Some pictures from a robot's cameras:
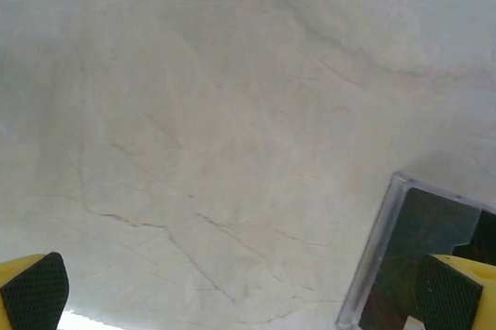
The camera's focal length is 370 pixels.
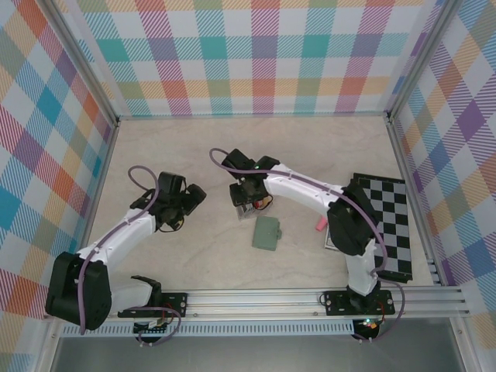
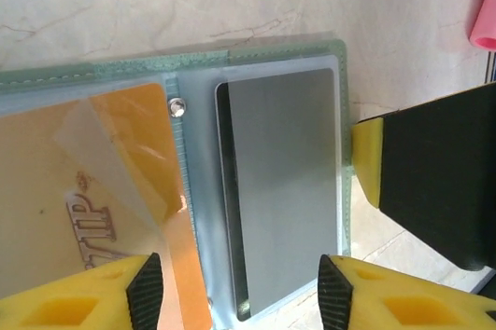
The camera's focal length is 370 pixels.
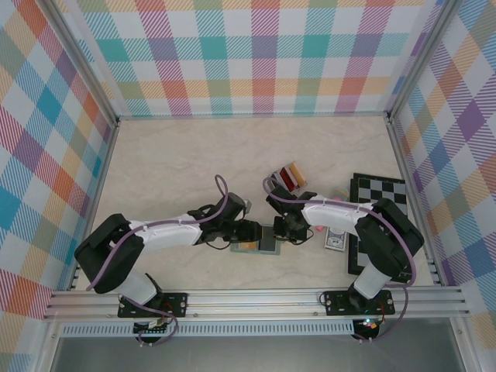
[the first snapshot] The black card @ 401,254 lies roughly 165 mm from the fingertips.
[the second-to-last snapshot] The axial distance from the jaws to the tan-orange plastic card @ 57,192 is 9 mm.
